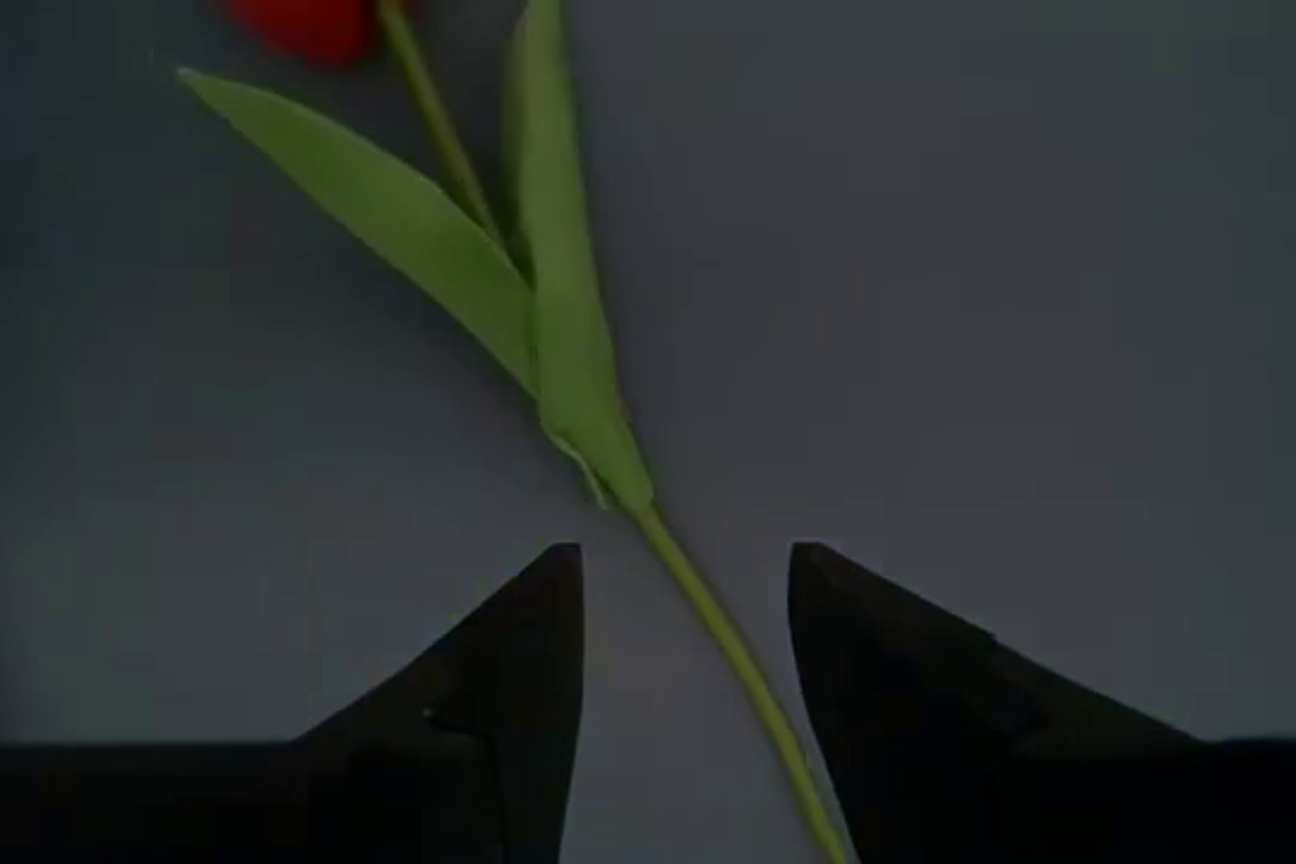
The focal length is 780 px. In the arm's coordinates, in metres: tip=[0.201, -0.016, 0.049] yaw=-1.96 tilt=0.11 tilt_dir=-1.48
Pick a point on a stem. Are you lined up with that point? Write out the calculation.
Stem: at (649, 519)
Spot straight below the gripper: (645, 456)
Offset right in the image ≈ 0.002 m
Offset up in the image ≈ -0.014 m
Image right, in the arm's axes = (cos(yaw), sin(yaw)) = (cos(-1.96), sin(-1.96)) = (-0.379, -0.925)
Image up, in the arm's axes = (-sin(yaw), cos(yaw)) = (0.925, -0.379)
Move = offset right × image right + offset up × image up = 0.002 × (-0.379, -0.925) + (-0.014) × (0.925, -0.379) = (-0.014, 0.003) m
Target = tip + move = (0.201, -0.016) + (-0.014, 0.003) = (0.187, -0.013) m
Length of the move = √((-0.014)² + 0.003²) = 0.014 m
Lined up (within 0.02 m)? 0.014 < 0.02, so yes
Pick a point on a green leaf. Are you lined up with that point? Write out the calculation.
Green leaf: at (366, 188)
Spot straight below the gripper: (645, 456)
Offset right in the image ≈ -0.048 m
Offset up in the image ≈ 0.053 m
Image right, in the arm's axes = (cos(yaw), sin(yaw)) = (cos(-1.96), sin(-1.96)) = (-0.379, -0.925)
Image up, in the arm's axes = (-sin(yaw), cos(yaw)) = (0.925, -0.379)
Move = offset right × image right + offset up × image up = -0.048 × (-0.379, -0.925) + 0.053 × (0.925, -0.379) = (0.067, 0.024) m
Target = tip + move = (0.201, -0.016) + (0.067, 0.024) = (0.268, 0.008) m
Length of the move = √(0.067² + 0.024²) = 0.071 m
Lined up (within 0.02 m)? 0.071 ≥ 0.02, so no
